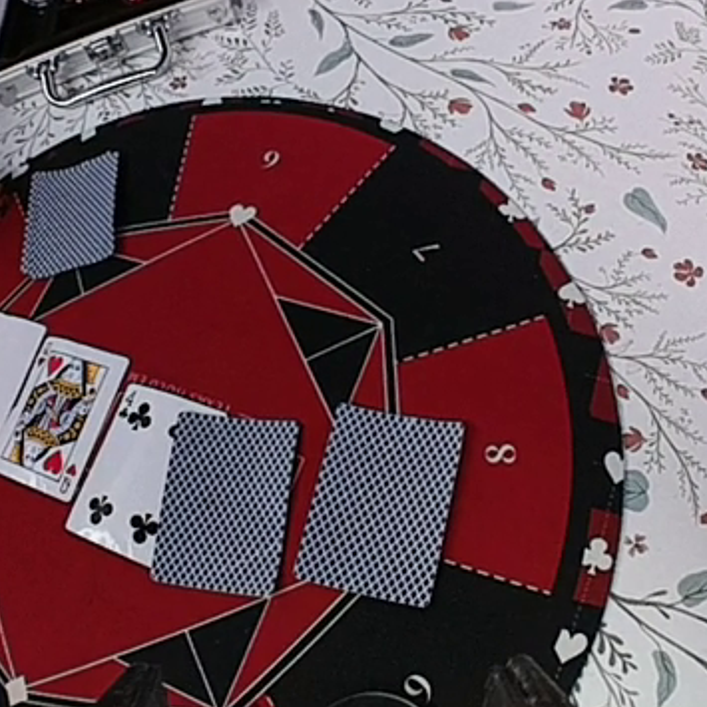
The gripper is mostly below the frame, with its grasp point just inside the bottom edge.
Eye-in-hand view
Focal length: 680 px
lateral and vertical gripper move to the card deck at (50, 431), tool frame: Left: 0.144 m; down: 0.101 m
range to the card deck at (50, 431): 0.345 m
